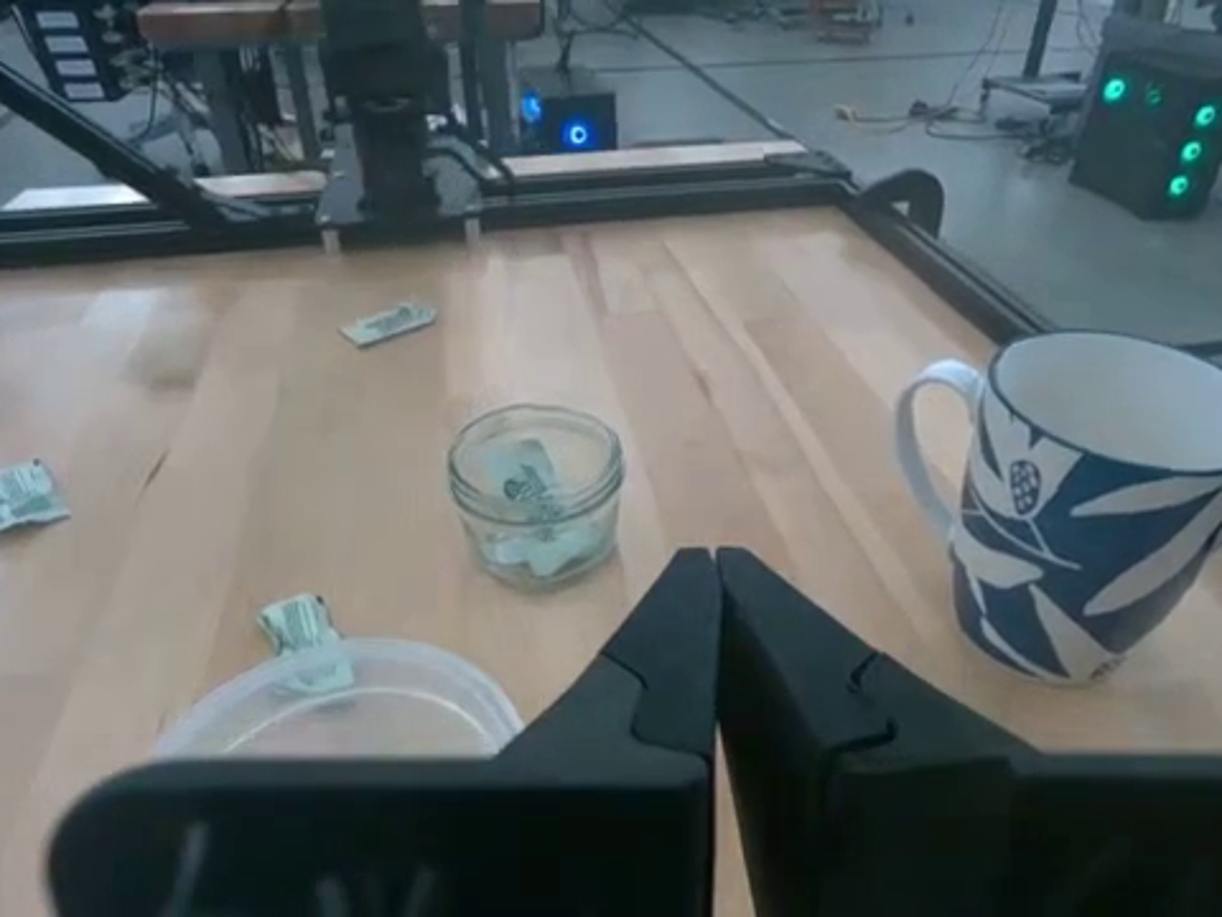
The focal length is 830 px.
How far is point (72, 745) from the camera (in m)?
0.284
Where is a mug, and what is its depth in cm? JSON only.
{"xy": [1131, 526], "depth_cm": 24.9}
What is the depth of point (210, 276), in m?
0.601
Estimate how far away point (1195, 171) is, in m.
3.230
